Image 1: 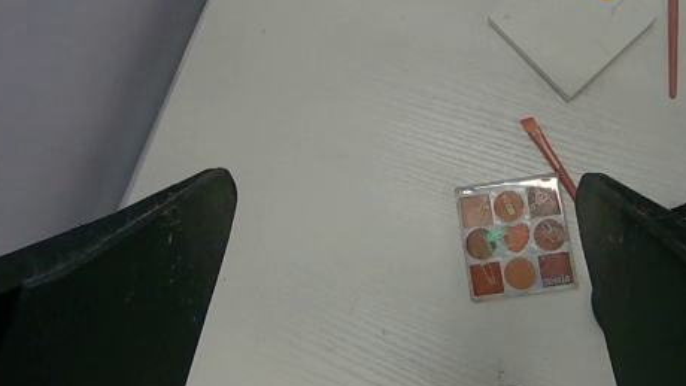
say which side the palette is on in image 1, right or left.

right

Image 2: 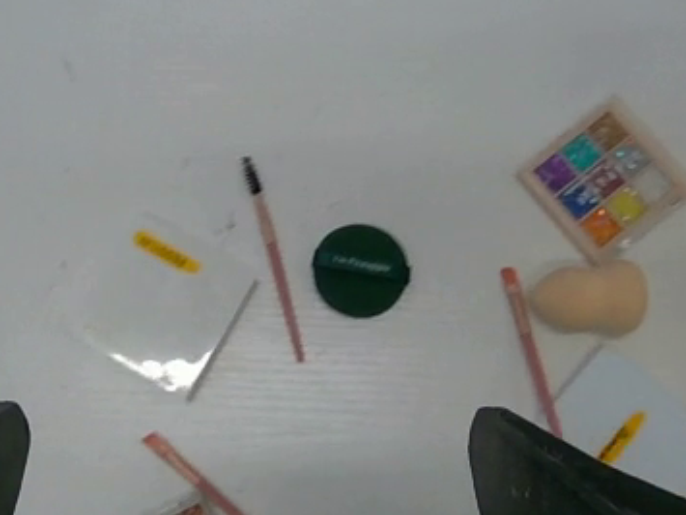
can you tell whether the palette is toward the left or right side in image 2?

right

